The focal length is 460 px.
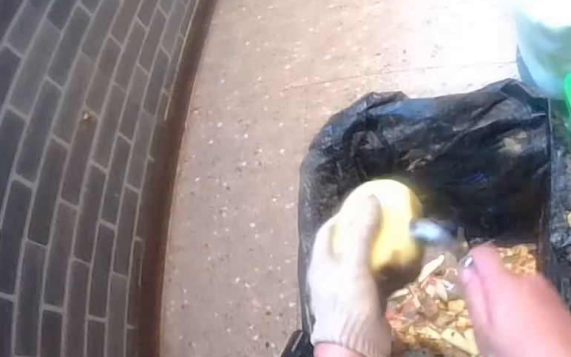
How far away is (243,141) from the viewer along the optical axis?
1.11 meters

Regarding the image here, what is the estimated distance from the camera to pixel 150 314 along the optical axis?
979 mm

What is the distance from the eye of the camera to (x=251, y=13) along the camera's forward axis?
4.315 feet

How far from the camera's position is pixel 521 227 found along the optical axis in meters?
0.73

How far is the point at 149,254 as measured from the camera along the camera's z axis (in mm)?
1031

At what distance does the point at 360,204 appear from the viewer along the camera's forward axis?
13.28 inches

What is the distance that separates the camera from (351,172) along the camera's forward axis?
0.64m

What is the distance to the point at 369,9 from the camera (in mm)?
1165

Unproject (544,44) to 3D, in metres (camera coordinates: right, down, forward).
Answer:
(0.457, -0.269, 0.719)

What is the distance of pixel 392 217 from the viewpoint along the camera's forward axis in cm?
33.8

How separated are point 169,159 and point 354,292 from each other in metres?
0.90

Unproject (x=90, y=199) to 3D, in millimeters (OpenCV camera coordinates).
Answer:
(-392, 26, 848)

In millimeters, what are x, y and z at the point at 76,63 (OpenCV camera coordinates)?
(-431, -240, 833)
